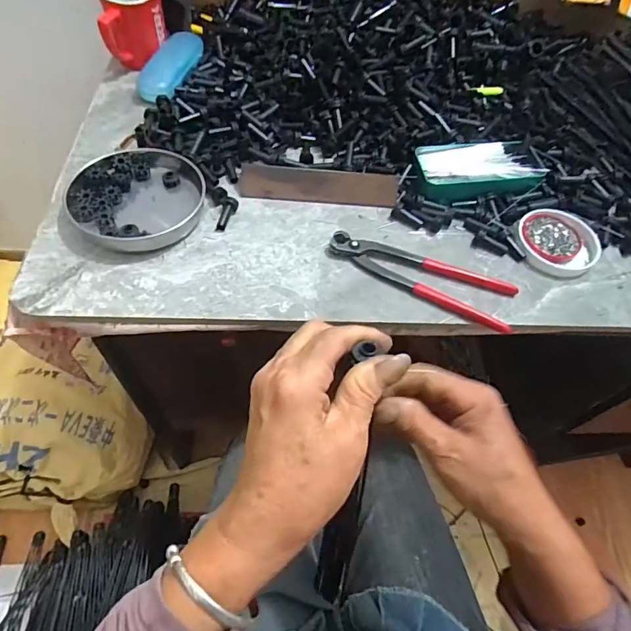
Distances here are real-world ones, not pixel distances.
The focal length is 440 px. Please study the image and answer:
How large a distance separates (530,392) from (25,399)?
4.037ft

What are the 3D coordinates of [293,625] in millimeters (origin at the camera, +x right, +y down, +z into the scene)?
(-22, 308, 442)

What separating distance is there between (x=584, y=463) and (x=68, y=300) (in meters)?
1.253

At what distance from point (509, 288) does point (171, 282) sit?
1.142ft

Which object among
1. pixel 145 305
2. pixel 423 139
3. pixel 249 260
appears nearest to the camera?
pixel 145 305

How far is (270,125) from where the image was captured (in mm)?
578

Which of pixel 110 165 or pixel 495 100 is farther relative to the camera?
pixel 495 100

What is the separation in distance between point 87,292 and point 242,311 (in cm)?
15.1

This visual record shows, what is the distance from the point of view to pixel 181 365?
693 mm

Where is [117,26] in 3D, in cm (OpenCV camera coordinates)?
(-26.8, -39.0, 60.0)

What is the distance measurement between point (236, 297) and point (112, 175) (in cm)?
21.4

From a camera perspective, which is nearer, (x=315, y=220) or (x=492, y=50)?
(x=315, y=220)

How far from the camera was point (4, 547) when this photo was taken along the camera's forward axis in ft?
3.212

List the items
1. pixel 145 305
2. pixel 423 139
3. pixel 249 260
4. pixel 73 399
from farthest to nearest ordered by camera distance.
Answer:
pixel 73 399 → pixel 423 139 → pixel 249 260 → pixel 145 305

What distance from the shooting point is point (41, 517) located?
101.5cm

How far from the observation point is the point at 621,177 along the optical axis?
582mm

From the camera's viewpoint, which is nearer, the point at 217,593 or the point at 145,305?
the point at 217,593

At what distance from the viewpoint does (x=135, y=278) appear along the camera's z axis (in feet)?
1.464

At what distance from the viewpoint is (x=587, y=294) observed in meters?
0.481

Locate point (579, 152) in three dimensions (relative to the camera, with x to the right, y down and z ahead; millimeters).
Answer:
(356, -220, 599)

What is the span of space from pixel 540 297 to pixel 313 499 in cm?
37.5

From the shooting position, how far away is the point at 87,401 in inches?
37.44

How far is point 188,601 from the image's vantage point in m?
0.209
